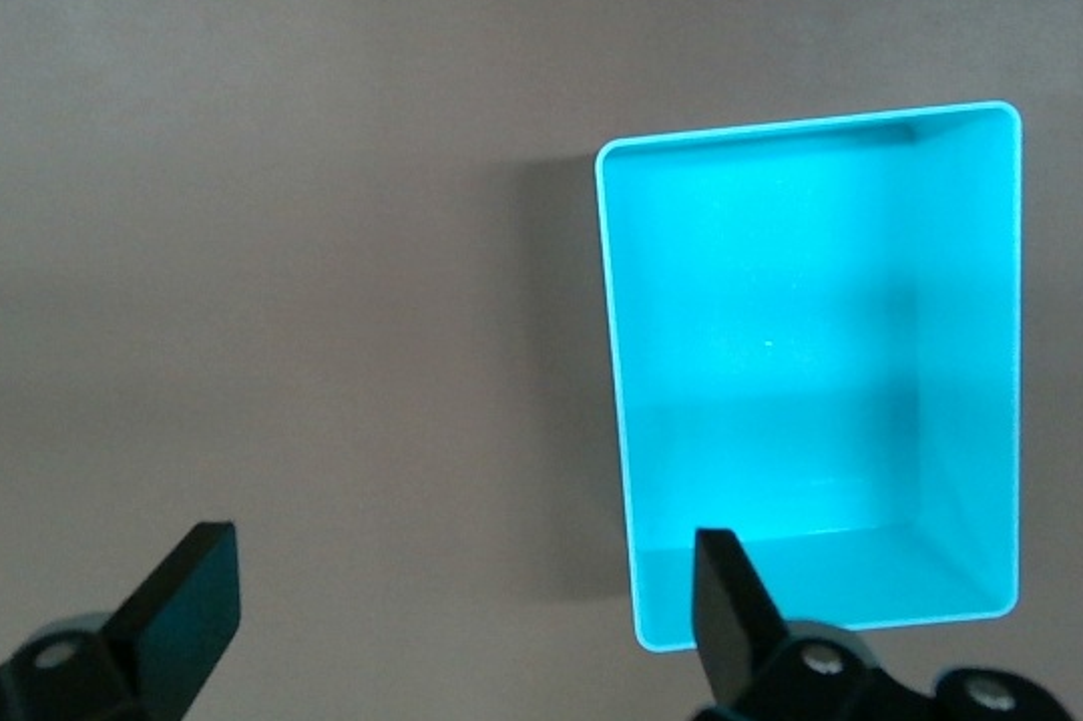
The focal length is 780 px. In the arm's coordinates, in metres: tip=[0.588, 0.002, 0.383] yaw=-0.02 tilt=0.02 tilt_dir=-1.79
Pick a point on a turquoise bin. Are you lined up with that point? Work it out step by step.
Turquoise bin: pixel (814, 274)
Spot straight below the gripper: (504, 273)
Offset right in the picture: about 0.215 m
Offset up in the picture: about -0.005 m
Picture right, in the arm's axes = (cos(yaw), sin(yaw)) = (cos(-0.02), sin(-0.02)) = (1.000, -0.020)
Picture up, in the arm's axes = (-sin(yaw), cos(yaw)) = (0.020, 1.000)
Move = offset right * picture right + offset up * picture up = 0.215 * (1.000, -0.020) + (-0.005) * (0.020, 1.000) = (0.215, -0.009) m
Goal = tip + move = (0.588, 0.002) + (0.215, -0.009) = (0.803, -0.007) m
Length of the move = sqrt(0.215^2 + (-0.009)^2) = 0.215 m
Lined up (within 0.02 m)? 0.215 >= 0.02, so no
